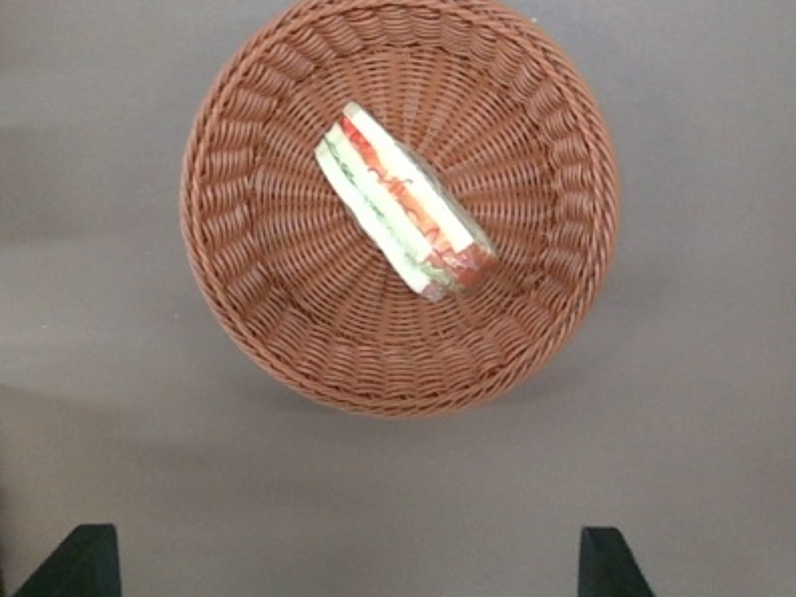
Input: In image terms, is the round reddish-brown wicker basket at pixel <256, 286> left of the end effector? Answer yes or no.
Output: Yes
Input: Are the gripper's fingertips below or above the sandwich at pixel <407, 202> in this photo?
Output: Below
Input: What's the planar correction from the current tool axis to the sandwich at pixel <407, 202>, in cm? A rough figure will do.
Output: Right 1 centimetre and up 5 centimetres
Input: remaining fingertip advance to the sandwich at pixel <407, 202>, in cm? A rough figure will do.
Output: 32 centimetres
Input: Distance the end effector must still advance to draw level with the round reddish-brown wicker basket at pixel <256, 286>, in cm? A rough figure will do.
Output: 41 centimetres
